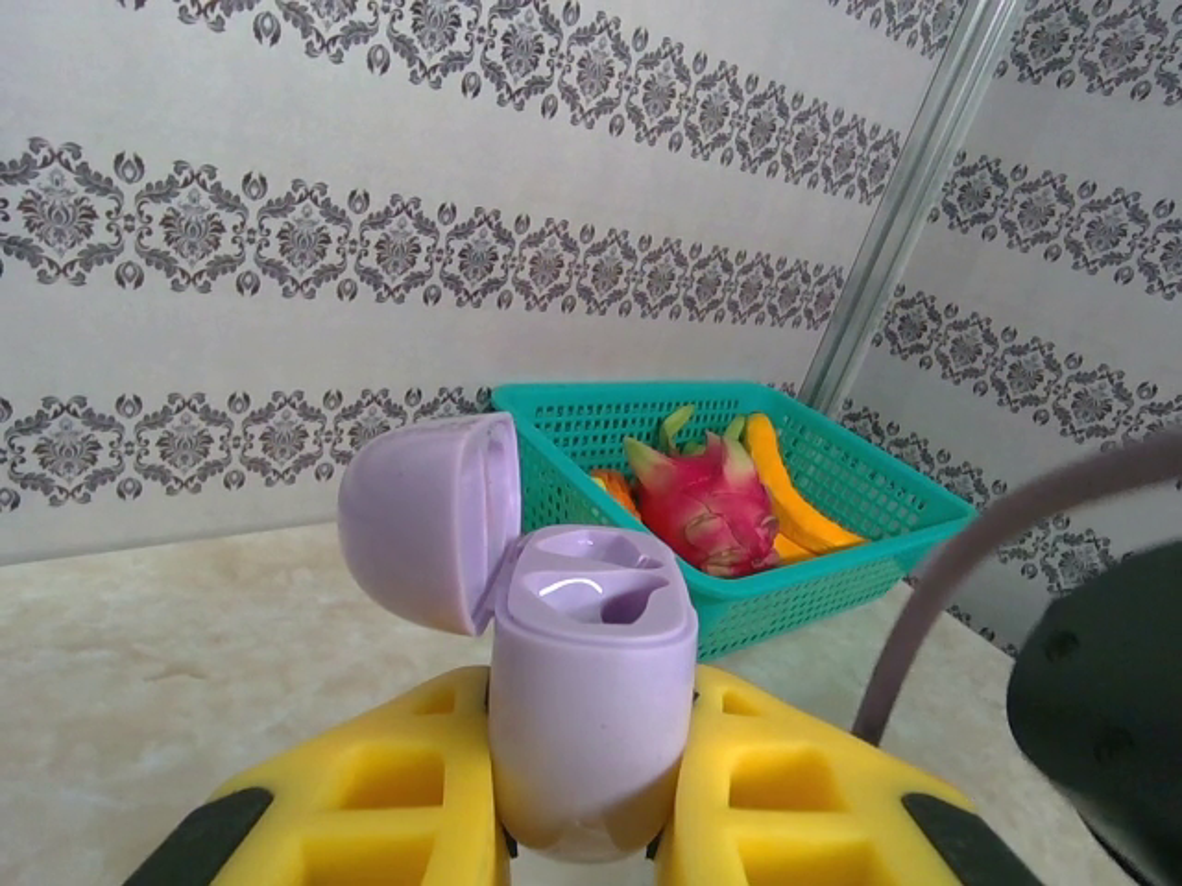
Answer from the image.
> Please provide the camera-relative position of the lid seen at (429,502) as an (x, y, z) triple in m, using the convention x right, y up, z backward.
(-0.017, -0.006, -0.082)
